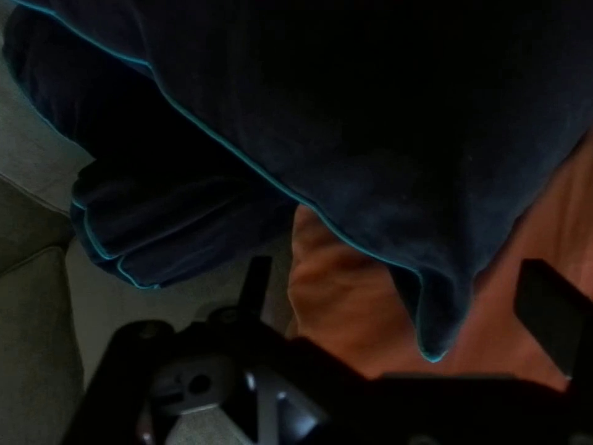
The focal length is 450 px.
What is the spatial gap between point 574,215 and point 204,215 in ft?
1.007

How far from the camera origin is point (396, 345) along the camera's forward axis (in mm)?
307

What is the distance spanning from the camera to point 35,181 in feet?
2.280

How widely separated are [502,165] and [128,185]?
342mm

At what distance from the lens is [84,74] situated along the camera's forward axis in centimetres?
42.6

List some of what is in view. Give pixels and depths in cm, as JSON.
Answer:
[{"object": "pillow", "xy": [354, 303], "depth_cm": 32.7}]

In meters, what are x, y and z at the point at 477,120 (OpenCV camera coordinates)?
(0.087, -0.049, 0.217)

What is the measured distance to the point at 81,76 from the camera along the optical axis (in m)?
0.427

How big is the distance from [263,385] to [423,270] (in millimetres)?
162

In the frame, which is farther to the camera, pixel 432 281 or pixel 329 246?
pixel 329 246

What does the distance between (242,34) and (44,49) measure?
0.305 meters

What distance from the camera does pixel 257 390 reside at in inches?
3.83

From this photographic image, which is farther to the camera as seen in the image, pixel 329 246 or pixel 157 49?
pixel 329 246

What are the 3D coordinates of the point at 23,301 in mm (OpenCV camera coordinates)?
(-455, 133, 768)

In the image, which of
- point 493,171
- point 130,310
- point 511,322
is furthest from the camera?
point 130,310

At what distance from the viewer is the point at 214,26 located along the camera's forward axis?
0.225 meters

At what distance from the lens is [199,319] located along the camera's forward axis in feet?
1.786

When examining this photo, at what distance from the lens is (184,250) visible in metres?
0.457
